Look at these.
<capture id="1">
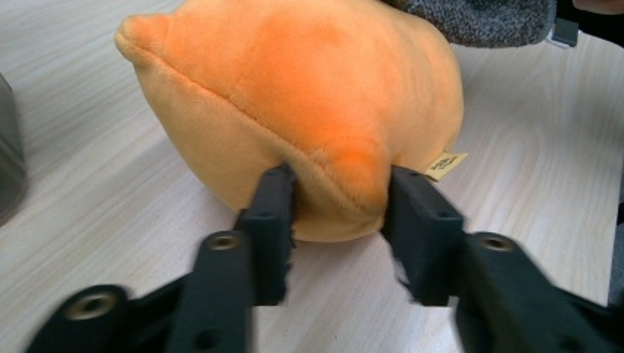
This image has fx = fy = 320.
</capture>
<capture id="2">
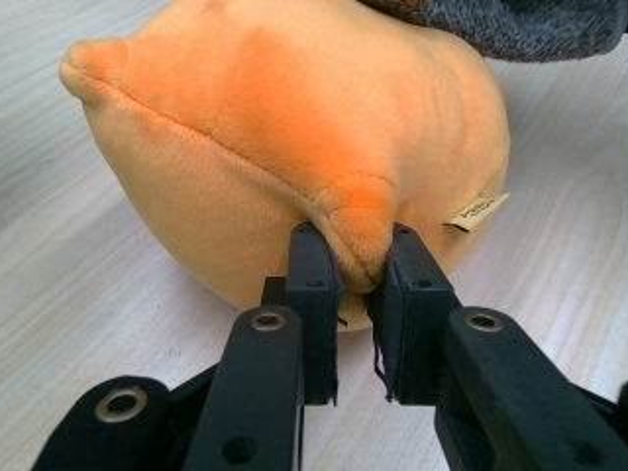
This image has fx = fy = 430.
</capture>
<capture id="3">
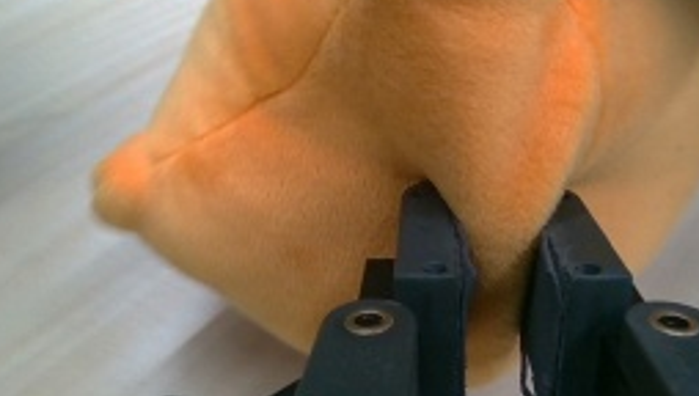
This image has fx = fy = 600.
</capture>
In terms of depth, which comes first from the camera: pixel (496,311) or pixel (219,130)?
pixel (496,311)
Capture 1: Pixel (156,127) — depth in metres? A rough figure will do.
approximately 0.20 m
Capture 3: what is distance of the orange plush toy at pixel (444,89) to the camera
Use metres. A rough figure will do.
approximately 0.09 m
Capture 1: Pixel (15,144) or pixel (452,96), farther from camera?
pixel (15,144)
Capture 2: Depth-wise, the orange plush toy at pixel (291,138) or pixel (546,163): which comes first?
the orange plush toy at pixel (291,138)
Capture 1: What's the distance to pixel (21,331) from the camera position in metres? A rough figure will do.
approximately 0.13 m
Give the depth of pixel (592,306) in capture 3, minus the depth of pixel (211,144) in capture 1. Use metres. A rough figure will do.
-0.04 m
